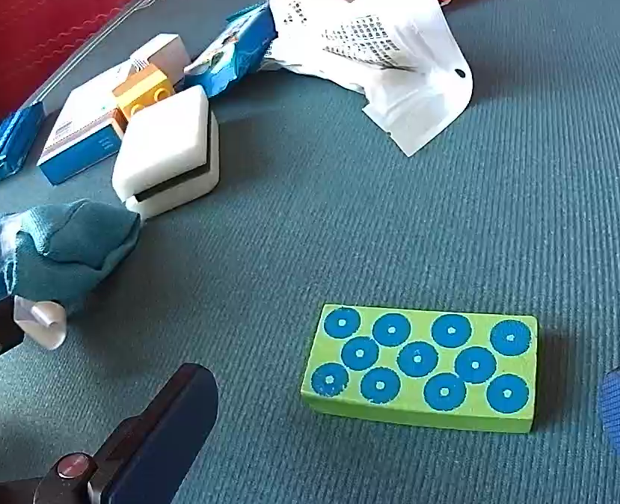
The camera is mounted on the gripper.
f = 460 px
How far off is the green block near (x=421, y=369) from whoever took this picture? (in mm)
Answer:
114 mm
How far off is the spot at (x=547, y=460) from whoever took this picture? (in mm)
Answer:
100 mm
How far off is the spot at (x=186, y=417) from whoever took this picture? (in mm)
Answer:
96 mm
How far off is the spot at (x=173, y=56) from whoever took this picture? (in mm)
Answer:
296 mm
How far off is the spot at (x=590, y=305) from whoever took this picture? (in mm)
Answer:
121 mm
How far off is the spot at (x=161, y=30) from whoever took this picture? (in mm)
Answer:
414 mm
